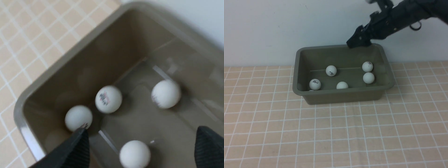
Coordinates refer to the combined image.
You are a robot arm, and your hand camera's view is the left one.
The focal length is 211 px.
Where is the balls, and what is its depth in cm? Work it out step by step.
Pixel: (108, 98)
Edge pixels: (98, 109), (118, 89)
Span in the image = sqrt((118 - 98)^2 + (109 - 89)^2) = 28 px
Real span: about 4.5 cm
Depth = focal length * real span / span in the image = 211 * 4.5 / 28 = 33.9 cm
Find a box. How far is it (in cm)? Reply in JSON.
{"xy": [73, 76], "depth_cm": 31.2}
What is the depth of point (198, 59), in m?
0.249
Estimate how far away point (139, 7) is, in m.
0.293
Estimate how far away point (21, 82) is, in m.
0.462
